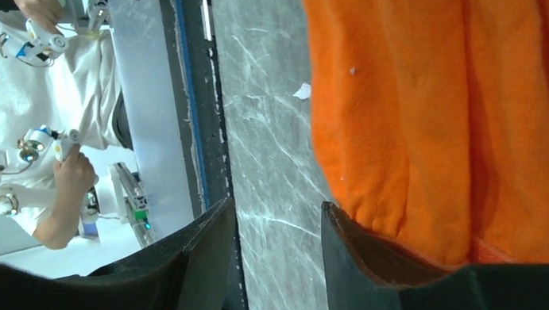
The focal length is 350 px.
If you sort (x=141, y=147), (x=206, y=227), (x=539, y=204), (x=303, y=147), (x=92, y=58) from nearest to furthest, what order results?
(x=539, y=204)
(x=206, y=227)
(x=303, y=147)
(x=141, y=147)
(x=92, y=58)

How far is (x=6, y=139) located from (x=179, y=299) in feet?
3.70

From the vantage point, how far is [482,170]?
80 millimetres

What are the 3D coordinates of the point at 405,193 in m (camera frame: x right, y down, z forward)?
(0.039, 0.011, 0.101)

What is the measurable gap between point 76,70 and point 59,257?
1.69 metres

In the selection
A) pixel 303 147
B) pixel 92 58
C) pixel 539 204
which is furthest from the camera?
pixel 92 58

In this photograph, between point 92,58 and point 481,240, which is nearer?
point 481,240

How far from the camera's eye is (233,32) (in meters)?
0.24

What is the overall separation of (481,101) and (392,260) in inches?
1.67

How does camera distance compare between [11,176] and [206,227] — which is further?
[11,176]

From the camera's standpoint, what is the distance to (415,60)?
8.4 cm

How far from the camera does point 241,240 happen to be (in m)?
0.30

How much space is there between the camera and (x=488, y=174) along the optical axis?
0.08m

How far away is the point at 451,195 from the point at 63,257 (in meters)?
2.60

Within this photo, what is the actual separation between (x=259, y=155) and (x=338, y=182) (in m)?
0.12

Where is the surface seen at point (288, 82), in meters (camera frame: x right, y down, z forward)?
(0.008, -0.040, 0.192)

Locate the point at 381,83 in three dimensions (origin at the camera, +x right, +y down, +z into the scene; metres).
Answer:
(0.033, -0.022, 0.105)

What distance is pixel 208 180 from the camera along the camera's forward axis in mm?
346

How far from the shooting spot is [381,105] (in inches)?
4.14

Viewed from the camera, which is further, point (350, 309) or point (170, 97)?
point (170, 97)

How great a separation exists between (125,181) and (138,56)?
0.50 meters

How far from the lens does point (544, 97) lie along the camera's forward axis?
0.221 feet

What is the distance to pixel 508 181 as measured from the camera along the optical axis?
0.07 meters
